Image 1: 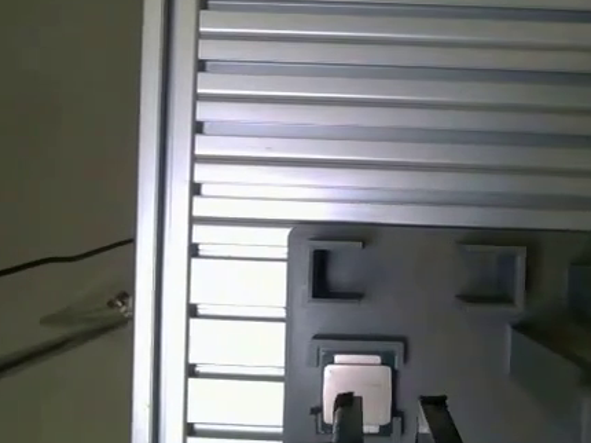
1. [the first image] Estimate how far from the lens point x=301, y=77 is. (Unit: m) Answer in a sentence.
I'd say 0.36 m.
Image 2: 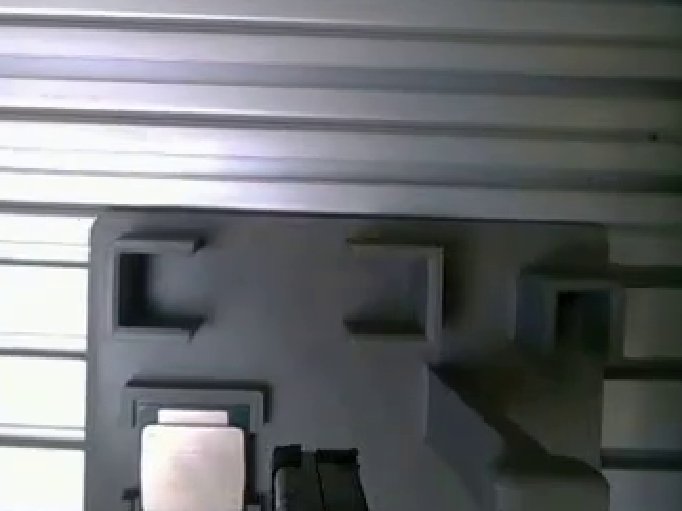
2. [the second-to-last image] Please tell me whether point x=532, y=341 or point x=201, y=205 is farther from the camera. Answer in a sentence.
Point x=201, y=205 is the farther one.
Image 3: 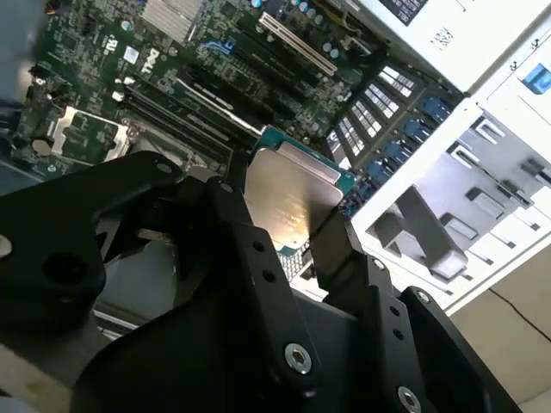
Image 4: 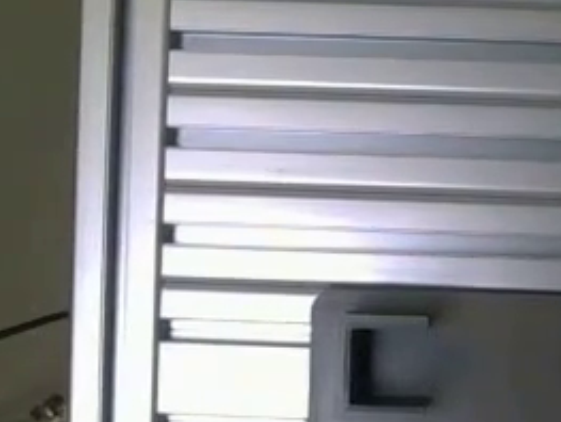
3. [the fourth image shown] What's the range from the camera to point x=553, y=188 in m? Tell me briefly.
0.34 m.
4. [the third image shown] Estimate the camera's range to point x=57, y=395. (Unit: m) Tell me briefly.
Looks like 0.05 m.
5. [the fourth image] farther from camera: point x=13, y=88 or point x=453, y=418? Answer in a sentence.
Point x=13, y=88, it's more distant.
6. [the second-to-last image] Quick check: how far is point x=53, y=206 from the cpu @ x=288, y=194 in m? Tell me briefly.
Looks like 0.09 m.
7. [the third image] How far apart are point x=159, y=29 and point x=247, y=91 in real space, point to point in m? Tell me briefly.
Estimated: 0.10 m.
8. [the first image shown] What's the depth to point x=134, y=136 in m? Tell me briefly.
About 1.22 m from the camera.
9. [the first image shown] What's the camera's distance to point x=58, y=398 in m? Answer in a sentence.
It's roughly 1.24 m from the lens.
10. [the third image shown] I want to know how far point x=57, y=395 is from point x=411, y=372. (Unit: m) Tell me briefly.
Just about 0.07 m.
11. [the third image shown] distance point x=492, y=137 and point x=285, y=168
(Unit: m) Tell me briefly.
Approximately 0.35 m.
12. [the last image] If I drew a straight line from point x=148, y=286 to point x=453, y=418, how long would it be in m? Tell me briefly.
Best guess: 0.14 m.
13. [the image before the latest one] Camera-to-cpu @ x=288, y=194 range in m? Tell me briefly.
About 0.14 m.
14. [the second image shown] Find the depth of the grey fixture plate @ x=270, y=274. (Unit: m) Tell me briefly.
Roughly 0.35 m.
